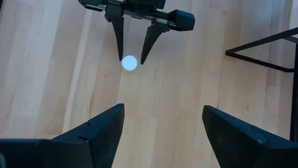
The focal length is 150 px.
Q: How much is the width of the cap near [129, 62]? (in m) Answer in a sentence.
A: I'd say 0.028 meters.
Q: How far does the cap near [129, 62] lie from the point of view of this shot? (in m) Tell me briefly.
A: Somewhere near 0.270 meters.
